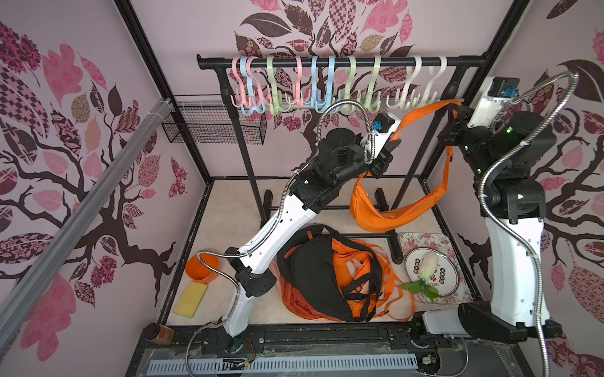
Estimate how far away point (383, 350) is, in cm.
72.9
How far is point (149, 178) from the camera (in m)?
0.82
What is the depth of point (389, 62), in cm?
52.0
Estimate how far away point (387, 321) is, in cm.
79.2
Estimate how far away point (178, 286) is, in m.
0.87
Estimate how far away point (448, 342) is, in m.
0.75
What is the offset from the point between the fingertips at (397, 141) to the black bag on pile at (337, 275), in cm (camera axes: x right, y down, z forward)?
-11.1, 43.1, 30.1
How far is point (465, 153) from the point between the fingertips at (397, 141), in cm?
15.1
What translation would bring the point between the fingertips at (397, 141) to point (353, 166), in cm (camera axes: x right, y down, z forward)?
-12.4, 7.2, -7.0
